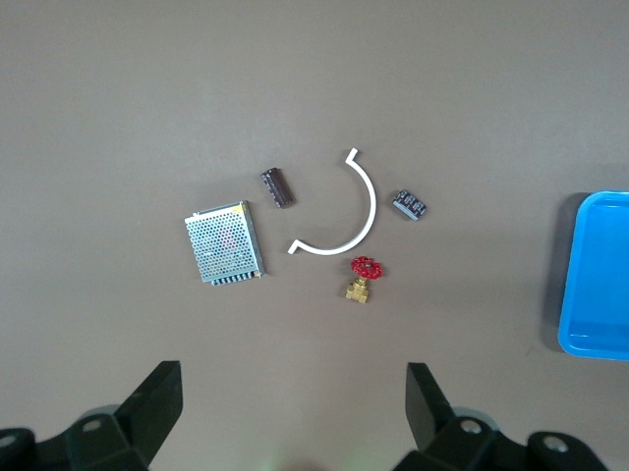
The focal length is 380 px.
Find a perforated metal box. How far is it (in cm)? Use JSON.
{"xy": [221, 231], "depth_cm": 61.6}
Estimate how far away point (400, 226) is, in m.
0.625
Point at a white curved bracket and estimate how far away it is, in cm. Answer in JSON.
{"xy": [298, 244], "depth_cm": 62.3}
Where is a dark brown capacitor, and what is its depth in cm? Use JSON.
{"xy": [271, 177], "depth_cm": 61.0}
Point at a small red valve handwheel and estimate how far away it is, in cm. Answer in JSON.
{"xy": [366, 267], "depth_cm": 61.2}
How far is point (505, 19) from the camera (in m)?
0.566
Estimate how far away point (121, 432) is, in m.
0.103
